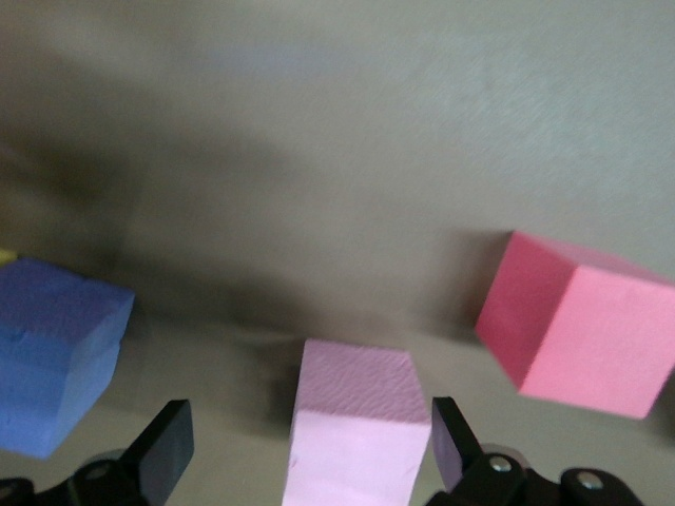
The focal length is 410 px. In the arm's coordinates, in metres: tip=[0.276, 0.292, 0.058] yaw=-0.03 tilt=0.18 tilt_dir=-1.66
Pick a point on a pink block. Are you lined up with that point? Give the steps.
Pink block: pixel (359, 432)
Where the gripper would land: (320, 329)
Gap right in the image ≈ 0.019 m
Gap up in the image ≈ -0.017 m
Image right, in the arm's axes = (cos(yaw), sin(yaw)) = (cos(-0.03), sin(-0.03)) = (1.000, -0.030)
Image up, in the arm's axes = (-sin(yaw), cos(yaw)) = (0.030, 1.000)
Move = gap right * image right + gap up * image up = 0.019 * (1.000, -0.030) + (-0.017) * (0.030, 1.000) = (0.018, -0.018) m
Target = tip + move = (0.276, 0.292) + (0.018, -0.018) = (0.294, 0.274) m
Length of the move = sqrt(0.018^2 + (-0.018)^2) = 0.025 m
Lined up (within 0.02 m)? 0.025 >= 0.02, so no
